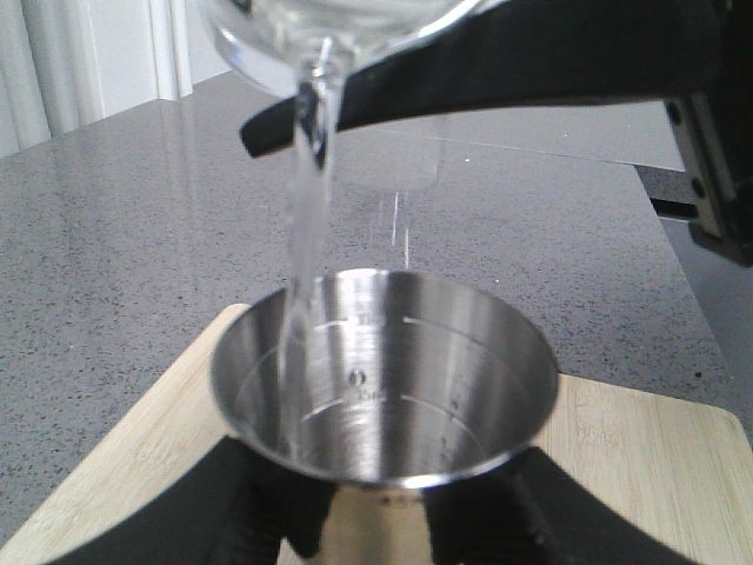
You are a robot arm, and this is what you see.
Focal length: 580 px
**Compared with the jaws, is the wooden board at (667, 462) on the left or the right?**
right

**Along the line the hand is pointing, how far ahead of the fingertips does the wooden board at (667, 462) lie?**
approx. 115 millimeters

